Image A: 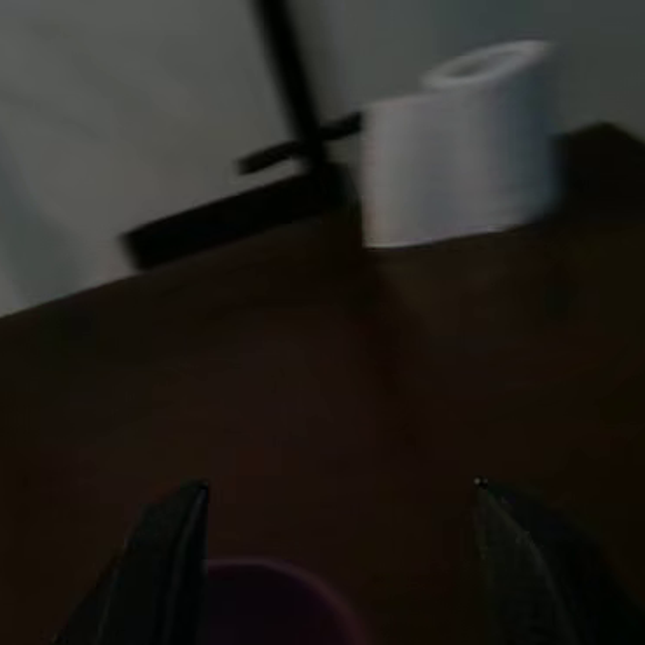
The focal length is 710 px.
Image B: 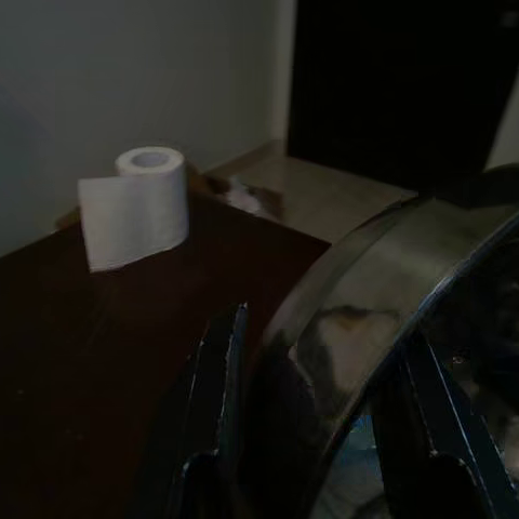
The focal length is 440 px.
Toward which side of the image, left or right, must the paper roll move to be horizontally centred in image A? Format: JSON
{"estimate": "left"}
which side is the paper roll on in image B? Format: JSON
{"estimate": "left"}
